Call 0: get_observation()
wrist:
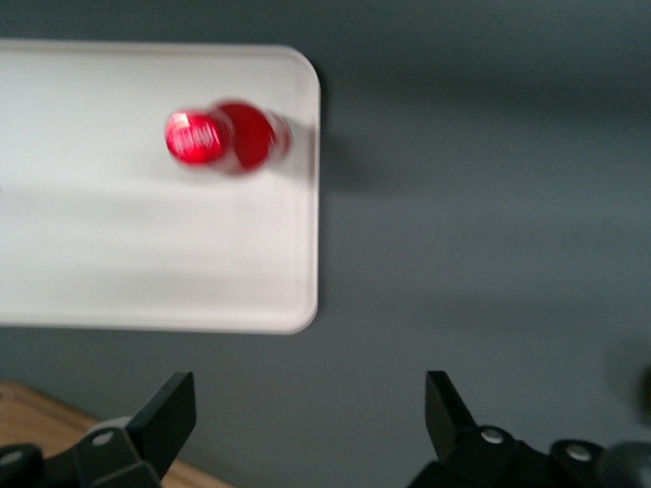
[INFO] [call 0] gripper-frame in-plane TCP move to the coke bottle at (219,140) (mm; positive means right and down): [-47, -100]
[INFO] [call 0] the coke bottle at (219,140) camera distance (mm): 199
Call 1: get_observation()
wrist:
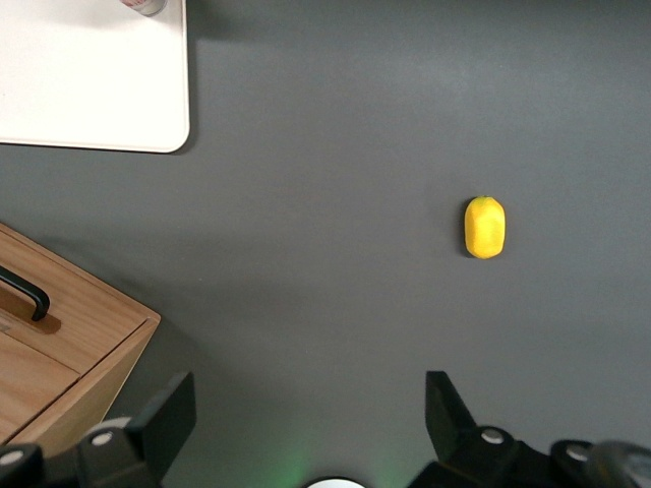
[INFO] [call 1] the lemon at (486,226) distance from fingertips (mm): 396
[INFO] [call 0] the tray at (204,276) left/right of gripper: left
